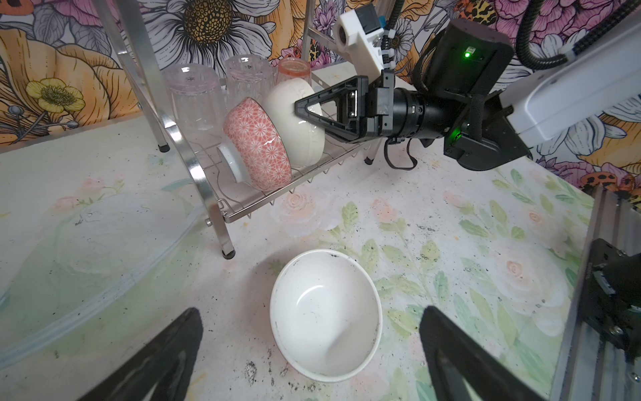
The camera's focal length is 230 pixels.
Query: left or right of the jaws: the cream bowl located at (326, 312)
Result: right
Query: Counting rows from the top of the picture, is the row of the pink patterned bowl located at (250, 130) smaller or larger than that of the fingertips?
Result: smaller
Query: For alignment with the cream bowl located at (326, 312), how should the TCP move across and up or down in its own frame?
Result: 1.9 centimeters right and 16.4 centimeters down
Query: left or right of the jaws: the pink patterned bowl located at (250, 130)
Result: left
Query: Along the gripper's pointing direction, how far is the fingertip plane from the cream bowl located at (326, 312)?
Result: approx. 12.8 centimeters
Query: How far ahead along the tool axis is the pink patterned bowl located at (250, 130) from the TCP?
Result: approx. 18.6 centimeters
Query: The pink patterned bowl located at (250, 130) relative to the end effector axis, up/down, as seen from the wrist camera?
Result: 3.5 centimeters up
